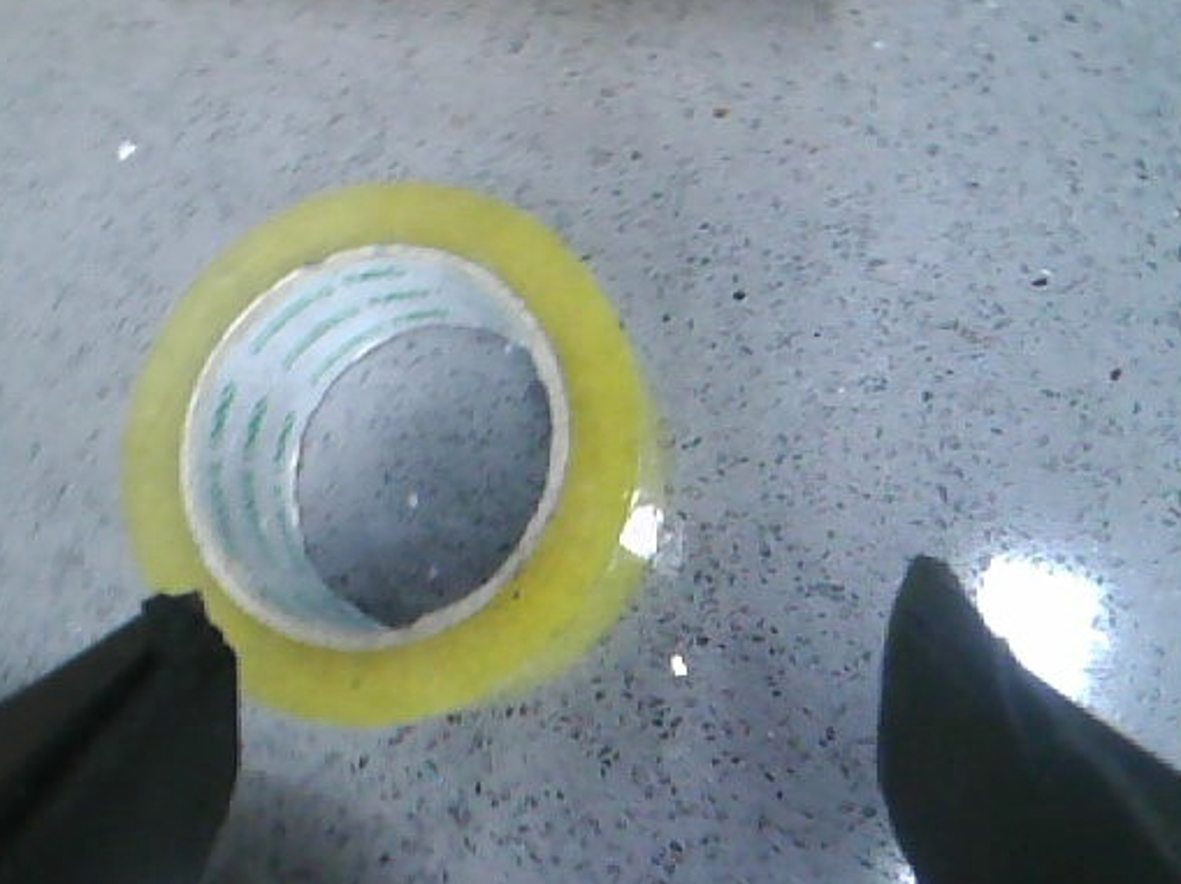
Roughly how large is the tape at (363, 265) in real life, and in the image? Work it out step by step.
True size ≈ 11.1 cm
Edges: (129, 517), (646, 388)
Size in pixels = √((646 - 129)² + (517 - 388)²) = 533 px
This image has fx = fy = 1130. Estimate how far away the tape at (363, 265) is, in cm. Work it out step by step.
Depth = focal length · true size / size in pixels = 1130 · 11.1 / 533 = 23.5 cm
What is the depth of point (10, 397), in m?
0.305
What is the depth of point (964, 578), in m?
0.248
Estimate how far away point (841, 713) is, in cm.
24.7
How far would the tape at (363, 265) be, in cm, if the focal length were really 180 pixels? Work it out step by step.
Depth = focal length · true size / size in pixels = 180 · 11.1 / 533 = 3.7 cm
